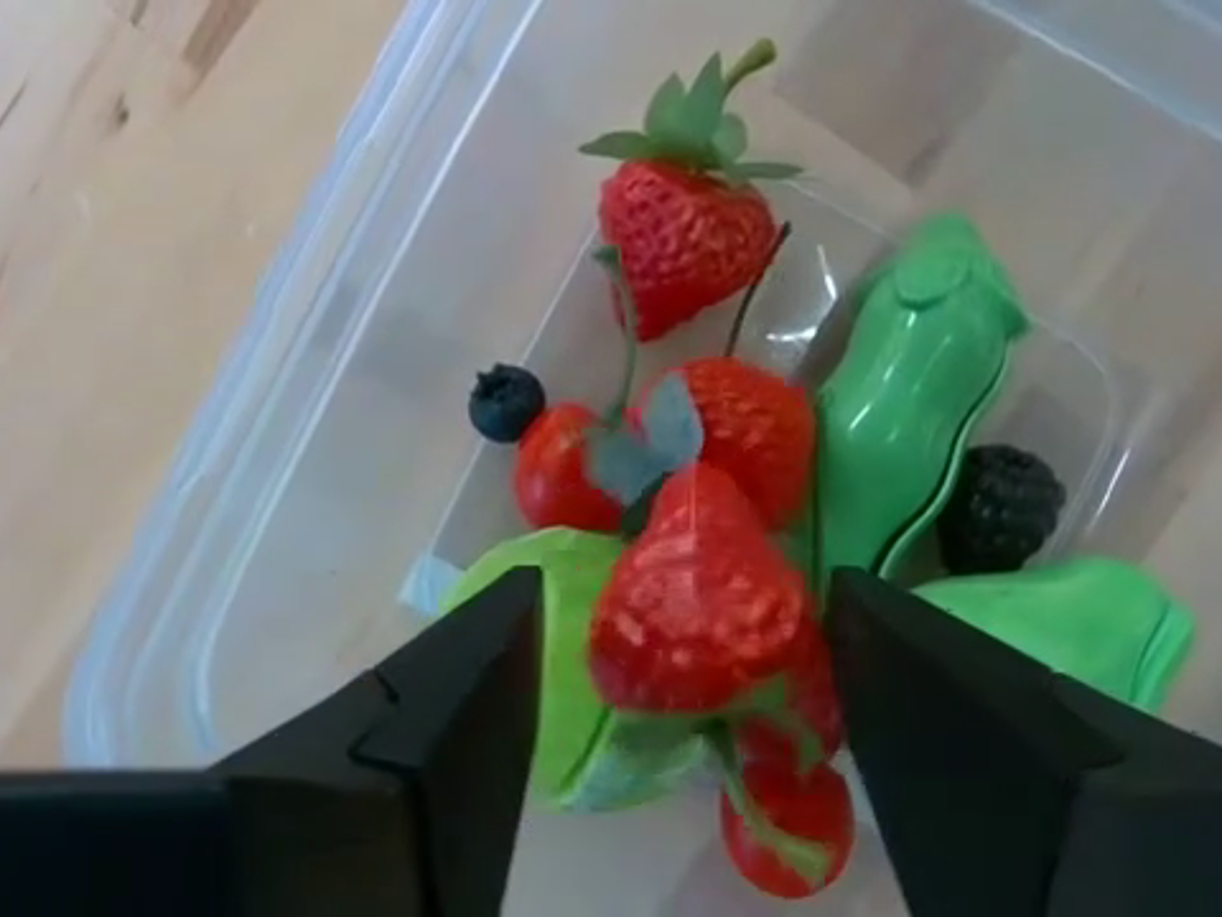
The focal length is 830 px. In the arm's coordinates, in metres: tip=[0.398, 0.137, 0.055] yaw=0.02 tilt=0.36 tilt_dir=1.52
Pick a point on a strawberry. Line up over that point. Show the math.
Strawberry: at (696, 599)
Going straight down, the gripper lands at: (703, 609)
Gap right in the image ≈ -0.002 m
Gap up in the image ≈ 0.003 m
Image right, in the arm's axes = (cos(yaw), sin(yaw)) = (cos(0.02), sin(0.02)) = (1.000, 0.020)
Image up, in the arm's axes = (-sin(yaw), cos(yaw)) = (-0.020, 1.000)
Move = gap right × image right + gap up × image up = -0.002 × (1.000, 0.020) + 0.003 × (-0.020, 1.000) = (-0.002, 0.003) m
Target = tip + move = (0.398, 0.137) + (-0.002, 0.003) = (0.396, 0.140) m
Distance to move = √((-0.002)² + 0.003²) = 0.004 m
Lined up already (within 0.02 m)? 0.004 < 0.02, so yes
